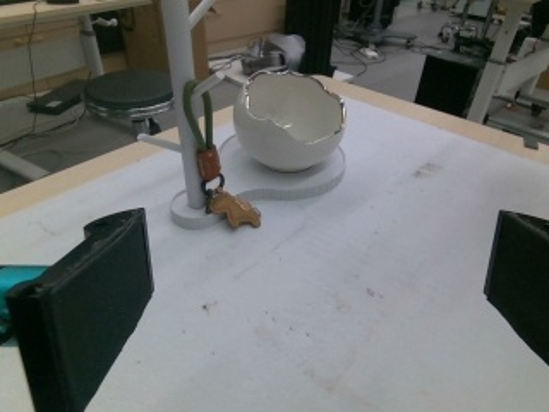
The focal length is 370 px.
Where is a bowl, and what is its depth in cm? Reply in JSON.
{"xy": [290, 115], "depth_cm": 49.1}
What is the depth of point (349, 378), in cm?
27.1
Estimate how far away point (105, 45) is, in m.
2.321
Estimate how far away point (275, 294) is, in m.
0.329
